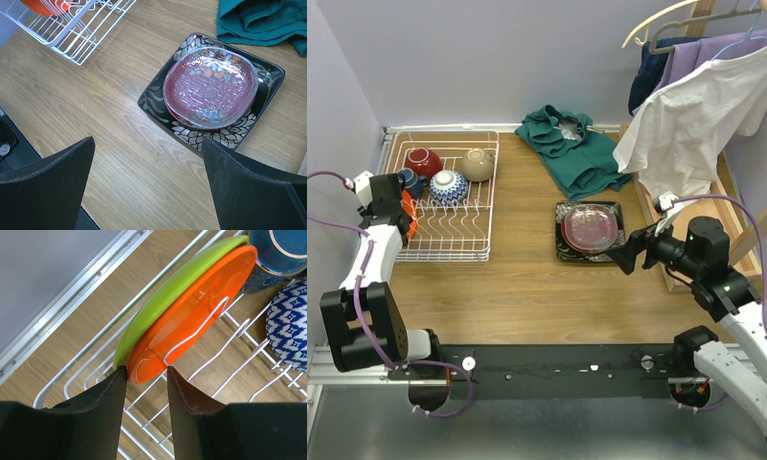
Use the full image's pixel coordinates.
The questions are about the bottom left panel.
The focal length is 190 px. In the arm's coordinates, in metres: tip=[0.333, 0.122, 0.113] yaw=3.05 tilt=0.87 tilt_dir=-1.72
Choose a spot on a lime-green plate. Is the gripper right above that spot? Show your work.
Lime-green plate: at (163, 297)
Spot straight below the gripper: (146, 366)
Error right in the image ≈ 0.009 m
Error up in the image ≈ 0.046 m
Image right, in the arm's axes = (cos(yaw), sin(yaw)) = (cos(3.05), sin(3.05)) = (-0.996, 0.091)
Image up, in the arm's axes = (-sin(yaw), cos(yaw)) = (-0.091, -0.996)
Move = error right · image right + error up · image up = 0.009 · (-0.996, 0.091) + 0.046 · (-0.091, -0.996) = (-0.013, -0.045) m
Goal = tip + move = (0.333, 0.122) + (-0.013, -0.045) = (0.320, 0.077) m
Length of the move = √((-0.013)² + (-0.045)²) = 0.047 m
Lined up (within 0.02 m)? 0.047 ≥ 0.02, so no
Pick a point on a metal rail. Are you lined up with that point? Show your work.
Metal rail: at (72, 302)
Spot straight below the gripper: (146, 366)
Error right in the image ≈ -0.102 m
Error up in the image ≈ 0.082 m
Image right, in the arm's axes = (cos(yaw), sin(yaw)) = (cos(3.05), sin(3.05)) = (-0.996, 0.091)
Image up, in the arm's axes = (-sin(yaw), cos(yaw)) = (-0.091, -0.996)
Move = error right · image right + error up · image up = -0.102 · (-0.996, 0.091) + 0.082 · (-0.091, -0.996) = (0.094, -0.091) m
Goal = tip + move = (0.333, 0.122) + (0.094, -0.091) = (0.427, 0.031) m
Length of the move = √(0.094² + (-0.091)²) = 0.131 m
Lined up (within 0.02 m)? 0.131 ≥ 0.02, so no
